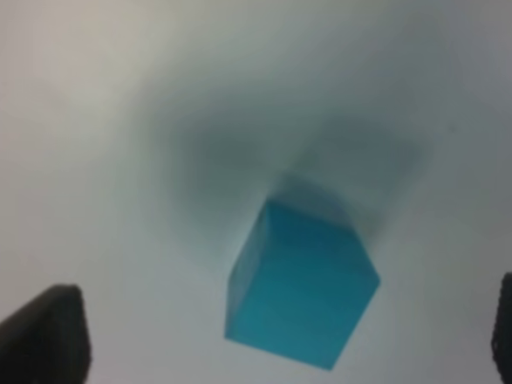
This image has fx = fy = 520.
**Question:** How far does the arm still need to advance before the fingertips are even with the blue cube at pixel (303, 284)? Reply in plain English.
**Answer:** Depth-wise, along the approach, the blue cube at pixel (303, 284) lies in front of the fingers by 3.8 centimetres.

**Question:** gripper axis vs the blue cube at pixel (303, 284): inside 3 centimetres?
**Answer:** Yes

